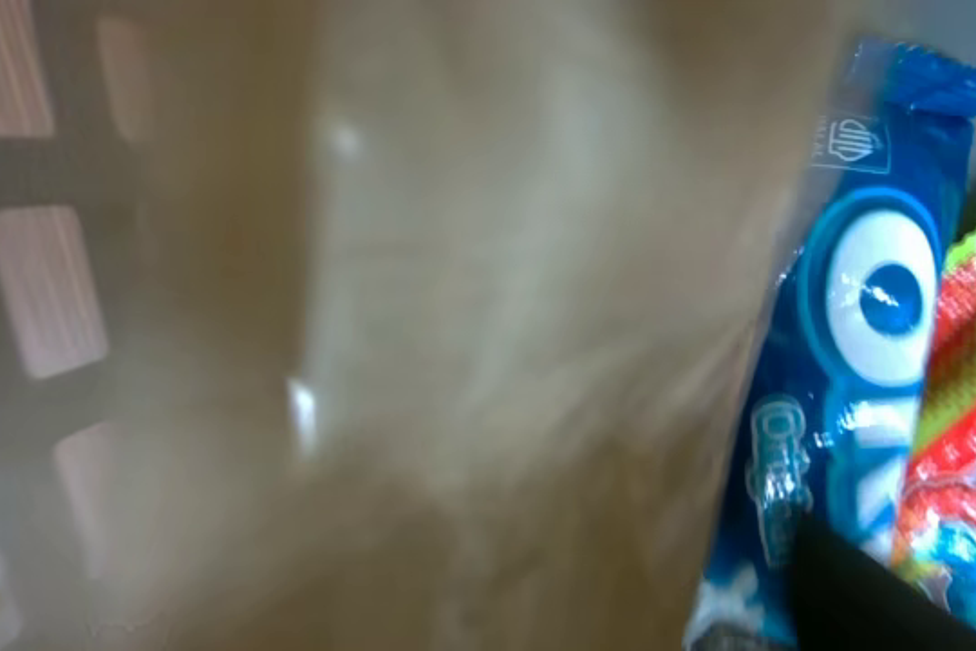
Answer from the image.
The distance from the fingertips to the blue snack packet located at [863, 362] is 0.06 metres.
